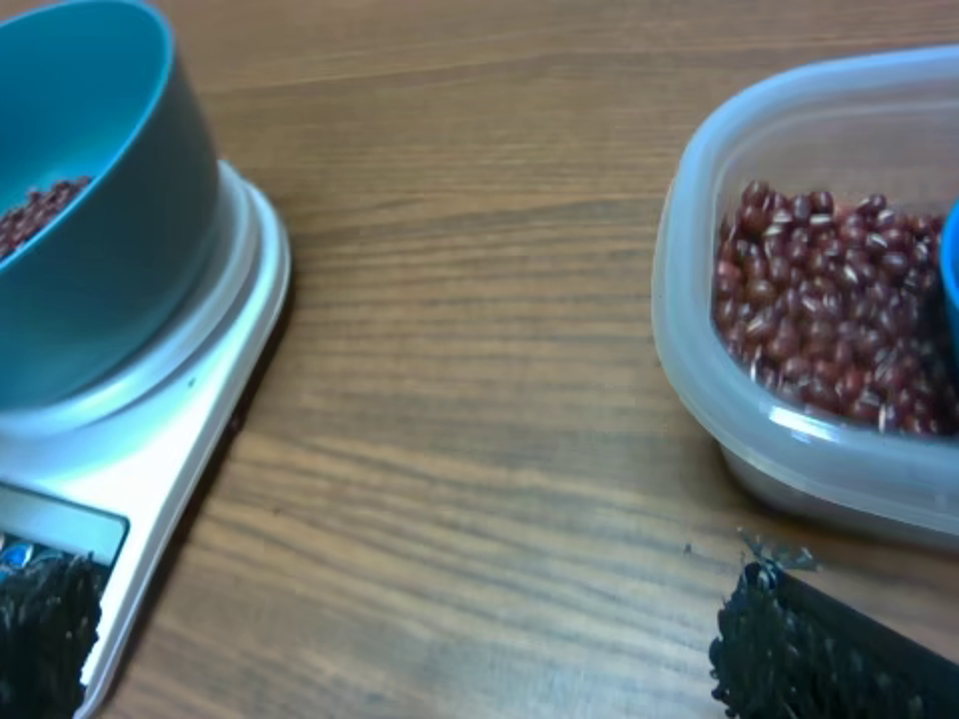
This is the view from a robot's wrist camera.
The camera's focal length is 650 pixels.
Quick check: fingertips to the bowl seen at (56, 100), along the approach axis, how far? 222 mm
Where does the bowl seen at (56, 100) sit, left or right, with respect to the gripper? Left
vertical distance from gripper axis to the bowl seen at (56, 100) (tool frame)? Up 57 mm
